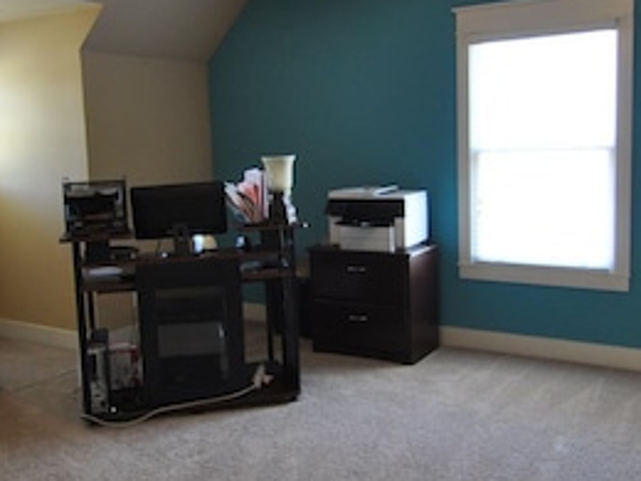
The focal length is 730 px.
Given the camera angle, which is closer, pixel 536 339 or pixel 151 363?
pixel 151 363

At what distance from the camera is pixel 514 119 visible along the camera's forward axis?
455cm

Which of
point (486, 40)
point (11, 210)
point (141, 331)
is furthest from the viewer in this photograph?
point (11, 210)

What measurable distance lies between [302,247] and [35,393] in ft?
7.05

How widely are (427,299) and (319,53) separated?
1.98 meters

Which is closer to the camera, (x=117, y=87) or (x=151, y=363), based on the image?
(x=151, y=363)

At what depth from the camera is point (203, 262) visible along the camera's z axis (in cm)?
377

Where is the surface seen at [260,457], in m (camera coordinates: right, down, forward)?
(-0.27, 0.97, 3.27)

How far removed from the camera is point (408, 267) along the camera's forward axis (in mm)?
4413

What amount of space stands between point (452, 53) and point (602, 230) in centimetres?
147

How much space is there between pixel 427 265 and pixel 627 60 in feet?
5.47

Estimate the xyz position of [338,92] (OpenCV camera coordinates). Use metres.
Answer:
(0.13, -1.07, 5.25)

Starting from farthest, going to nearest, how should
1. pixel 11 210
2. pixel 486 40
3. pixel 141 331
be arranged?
pixel 11 210, pixel 486 40, pixel 141 331

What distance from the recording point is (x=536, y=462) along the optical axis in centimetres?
314

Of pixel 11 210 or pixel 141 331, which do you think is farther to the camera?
pixel 11 210

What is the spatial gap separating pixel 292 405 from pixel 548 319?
1.78 meters

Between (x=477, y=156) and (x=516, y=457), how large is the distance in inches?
83.9

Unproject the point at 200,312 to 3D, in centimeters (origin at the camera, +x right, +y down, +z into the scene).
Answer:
(-63, 38, 383)

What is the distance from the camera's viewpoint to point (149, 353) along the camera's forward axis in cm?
379

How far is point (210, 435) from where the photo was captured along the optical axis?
11.6 ft

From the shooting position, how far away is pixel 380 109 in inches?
200

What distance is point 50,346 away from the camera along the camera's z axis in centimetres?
528

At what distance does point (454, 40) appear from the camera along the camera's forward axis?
15.4 feet
